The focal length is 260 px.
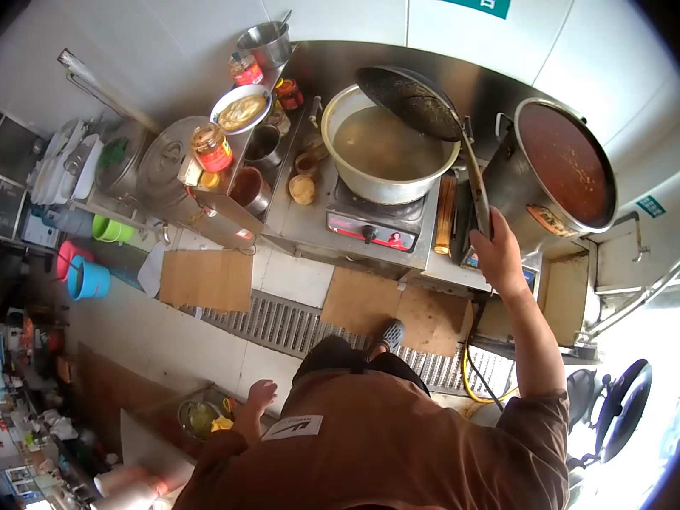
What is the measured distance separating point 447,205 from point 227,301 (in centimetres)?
127.6

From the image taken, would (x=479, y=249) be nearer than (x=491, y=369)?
Yes

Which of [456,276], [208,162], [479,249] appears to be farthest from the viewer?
[456,276]

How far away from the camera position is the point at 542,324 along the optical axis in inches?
11.33

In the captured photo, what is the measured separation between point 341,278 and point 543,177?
43.90 inches

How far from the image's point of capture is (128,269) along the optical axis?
1.56 metres

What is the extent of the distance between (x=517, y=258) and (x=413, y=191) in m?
0.35

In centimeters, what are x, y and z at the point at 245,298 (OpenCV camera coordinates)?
(-54.5, 25.3, 143.9)

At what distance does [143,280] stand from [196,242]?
0.57 metres

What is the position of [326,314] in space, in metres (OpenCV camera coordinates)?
(-0.071, 0.316, 1.377)

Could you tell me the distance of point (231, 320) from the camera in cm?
143.1

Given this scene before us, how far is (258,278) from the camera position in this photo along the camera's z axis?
1443 millimetres

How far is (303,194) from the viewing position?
82.0cm

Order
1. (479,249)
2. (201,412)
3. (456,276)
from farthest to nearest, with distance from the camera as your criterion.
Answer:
1. (201,412)
2. (456,276)
3. (479,249)

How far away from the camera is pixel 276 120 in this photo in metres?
0.77

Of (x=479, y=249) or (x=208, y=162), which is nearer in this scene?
(x=479, y=249)

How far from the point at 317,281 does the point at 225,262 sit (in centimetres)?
57.5

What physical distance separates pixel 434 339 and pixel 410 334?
135 mm

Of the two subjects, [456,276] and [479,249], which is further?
[456,276]

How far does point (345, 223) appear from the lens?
780 mm

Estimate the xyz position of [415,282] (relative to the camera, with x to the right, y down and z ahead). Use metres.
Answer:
(0.374, 0.134, 1.253)

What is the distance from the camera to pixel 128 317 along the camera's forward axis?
1548mm

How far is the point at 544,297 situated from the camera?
122.3cm
